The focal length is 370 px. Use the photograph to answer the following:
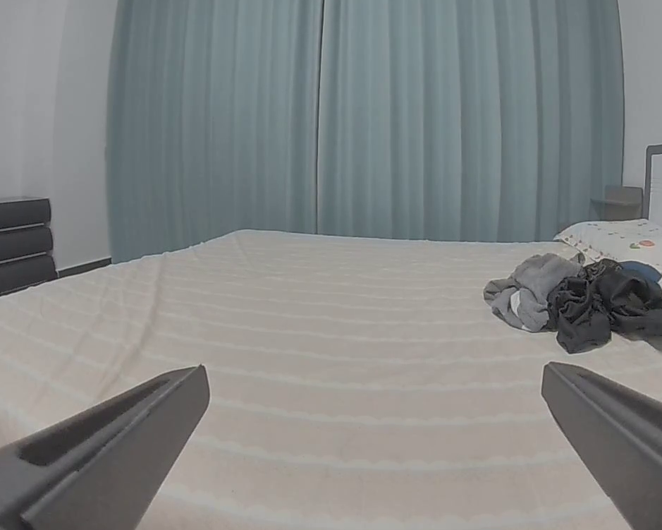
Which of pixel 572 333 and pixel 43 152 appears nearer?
pixel 572 333

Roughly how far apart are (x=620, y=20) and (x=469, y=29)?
88.4 centimetres

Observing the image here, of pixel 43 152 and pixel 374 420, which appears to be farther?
pixel 43 152

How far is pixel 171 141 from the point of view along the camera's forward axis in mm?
2171

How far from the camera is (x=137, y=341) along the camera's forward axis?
615 mm

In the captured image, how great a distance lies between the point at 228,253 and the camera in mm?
1332

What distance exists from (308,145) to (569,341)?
1673mm

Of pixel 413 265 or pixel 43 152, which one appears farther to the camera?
pixel 43 152

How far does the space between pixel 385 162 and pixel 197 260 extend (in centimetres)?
110.4

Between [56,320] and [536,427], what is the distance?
850 millimetres

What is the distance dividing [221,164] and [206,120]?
0.979 feet

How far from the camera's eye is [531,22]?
146.2 centimetres

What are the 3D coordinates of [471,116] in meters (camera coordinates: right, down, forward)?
(0.718, -0.752, 1.674)

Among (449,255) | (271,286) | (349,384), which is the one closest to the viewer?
(349,384)

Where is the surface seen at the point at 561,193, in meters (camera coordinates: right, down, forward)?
(1.232, -0.347, 1.693)

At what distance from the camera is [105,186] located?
95.40 inches

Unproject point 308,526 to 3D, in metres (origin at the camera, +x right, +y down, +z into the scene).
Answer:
(-0.025, 0.239, 0.306)

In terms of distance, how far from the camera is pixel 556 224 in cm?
173.2

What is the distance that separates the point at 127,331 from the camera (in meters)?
0.653

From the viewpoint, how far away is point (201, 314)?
0.761m

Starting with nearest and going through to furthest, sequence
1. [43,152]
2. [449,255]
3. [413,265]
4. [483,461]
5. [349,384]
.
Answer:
[483,461]
[349,384]
[413,265]
[449,255]
[43,152]

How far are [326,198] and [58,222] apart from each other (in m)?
1.772

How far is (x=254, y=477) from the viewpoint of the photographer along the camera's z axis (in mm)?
359
